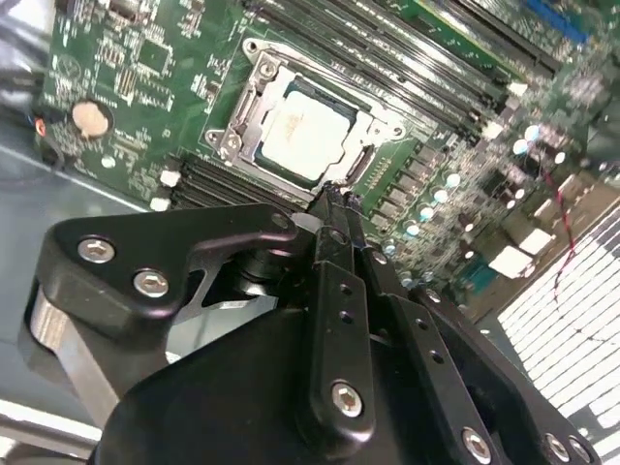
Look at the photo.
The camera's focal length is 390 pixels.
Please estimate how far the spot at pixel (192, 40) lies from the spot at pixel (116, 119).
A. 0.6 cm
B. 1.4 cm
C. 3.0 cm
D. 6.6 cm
D
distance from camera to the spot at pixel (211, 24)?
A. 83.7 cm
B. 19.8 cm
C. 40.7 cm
B
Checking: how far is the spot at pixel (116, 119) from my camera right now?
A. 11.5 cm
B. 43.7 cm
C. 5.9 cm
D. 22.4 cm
D
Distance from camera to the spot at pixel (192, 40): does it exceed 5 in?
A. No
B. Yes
B
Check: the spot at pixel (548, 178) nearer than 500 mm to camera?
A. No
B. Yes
B
